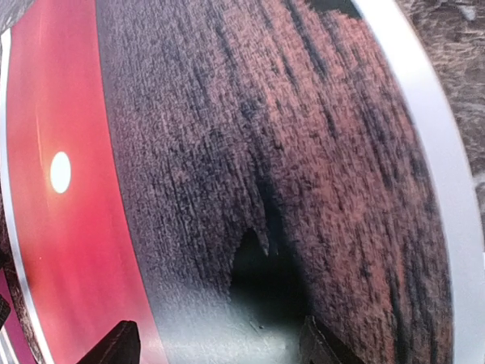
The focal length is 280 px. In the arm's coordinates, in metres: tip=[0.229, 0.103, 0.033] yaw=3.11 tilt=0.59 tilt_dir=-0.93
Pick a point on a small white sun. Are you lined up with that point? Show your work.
Small white sun: at (61, 165)
Spot straight below the gripper: (236, 317)
Error right in the image ≈ -0.117 m
Error up in the image ≈ 0.072 m
Image right, in the arm's axes = (cos(yaw), sin(yaw)) = (cos(3.11), sin(3.11)) = (-1.000, 0.032)
Image up, in the arm's axes = (-sin(yaw), cos(yaw)) = (-0.032, -1.000)
Move = error right × image right + error up × image up = -0.117 × (-1.000, 0.032) + 0.072 × (-0.032, -1.000) = (0.115, -0.076) m
New position = tip + move = (0.229, 0.103) + (0.115, -0.076) = (0.344, 0.027) m
Distance to move = √(0.115² + (-0.076)²) = 0.138 m
Lined up (within 0.02 m)? 0.138 ≥ 0.02, so no
